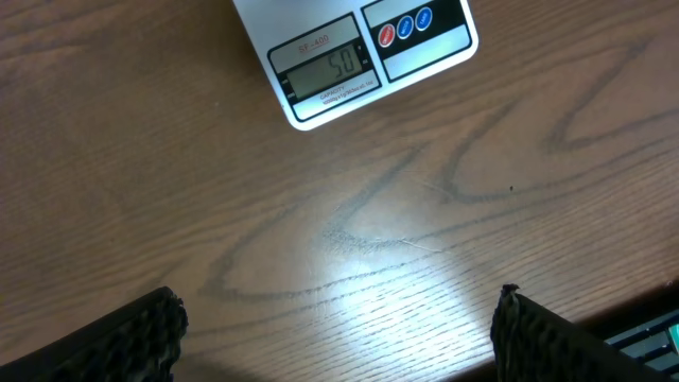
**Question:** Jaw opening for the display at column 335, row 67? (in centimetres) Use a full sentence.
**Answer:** The width across the display at column 335, row 67 works out to 2.0 centimetres.

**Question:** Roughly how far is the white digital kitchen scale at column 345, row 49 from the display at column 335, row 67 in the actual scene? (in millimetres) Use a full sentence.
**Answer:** The actual distance between the white digital kitchen scale at column 345, row 49 and the display at column 335, row 67 is close to 14 millimetres.

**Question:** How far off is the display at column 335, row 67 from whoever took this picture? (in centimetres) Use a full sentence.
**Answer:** From the lens, the display at column 335, row 67 is about 24.8 centimetres away.

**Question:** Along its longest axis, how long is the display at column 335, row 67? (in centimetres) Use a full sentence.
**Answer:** The real-world length of the display at column 335, row 67 comes to approximately 5.0 centimetres.

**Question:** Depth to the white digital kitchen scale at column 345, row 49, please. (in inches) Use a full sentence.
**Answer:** The white digital kitchen scale at column 345, row 49 is at a depth of 9.7 inches.

